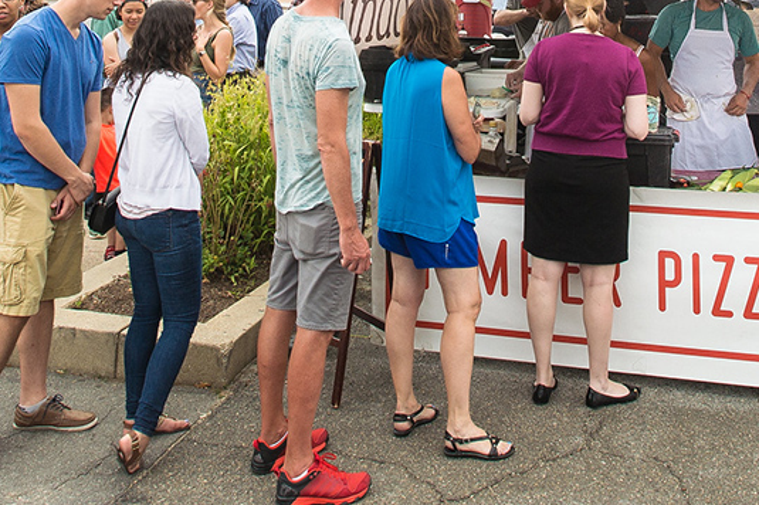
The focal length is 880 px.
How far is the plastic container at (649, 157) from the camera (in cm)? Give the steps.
Opposite edges: (660, 126), (660, 187)
True size ≈ 29.3 cm
Size in pixels = 187 - 126 = 61 px
Distance = focal length * true size / size in pixels = 880 * 29.3 / 61 = 422.7 cm
